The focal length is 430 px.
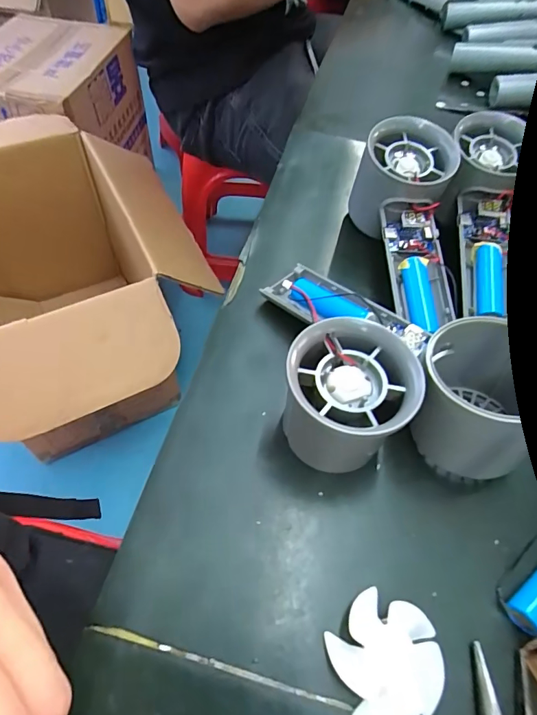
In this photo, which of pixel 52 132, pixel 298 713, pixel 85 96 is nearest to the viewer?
pixel 298 713

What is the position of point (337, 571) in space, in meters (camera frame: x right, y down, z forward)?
(0.030, 0.093, 0.186)

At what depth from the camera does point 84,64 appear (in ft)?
3.56

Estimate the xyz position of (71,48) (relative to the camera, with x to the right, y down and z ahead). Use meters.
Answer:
(-0.505, -0.795, 1.104)

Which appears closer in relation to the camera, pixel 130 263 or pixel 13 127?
pixel 13 127

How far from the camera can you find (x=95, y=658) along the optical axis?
0.531 ft

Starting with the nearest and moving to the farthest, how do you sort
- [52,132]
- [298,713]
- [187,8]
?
1. [298,713]
2. [187,8]
3. [52,132]

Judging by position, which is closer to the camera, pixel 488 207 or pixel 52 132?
pixel 488 207

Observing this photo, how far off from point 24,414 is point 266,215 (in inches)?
19.41

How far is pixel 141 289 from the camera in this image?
67.1cm

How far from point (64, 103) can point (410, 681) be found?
114.4 cm

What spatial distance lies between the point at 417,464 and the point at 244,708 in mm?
125

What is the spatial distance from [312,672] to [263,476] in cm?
7.9

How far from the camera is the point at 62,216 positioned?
1.05 m

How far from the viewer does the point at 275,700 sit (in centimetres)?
15.9

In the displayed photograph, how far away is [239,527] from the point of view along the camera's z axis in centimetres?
19.6

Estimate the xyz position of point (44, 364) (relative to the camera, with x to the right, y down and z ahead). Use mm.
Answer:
(-322, 10, 617)

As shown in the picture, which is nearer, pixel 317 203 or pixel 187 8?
pixel 317 203

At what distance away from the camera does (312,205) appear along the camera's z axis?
1.068 ft

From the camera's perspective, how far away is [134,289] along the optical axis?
669 millimetres

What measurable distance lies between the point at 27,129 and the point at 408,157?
958 millimetres

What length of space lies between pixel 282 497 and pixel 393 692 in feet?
0.27

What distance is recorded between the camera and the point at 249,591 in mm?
182
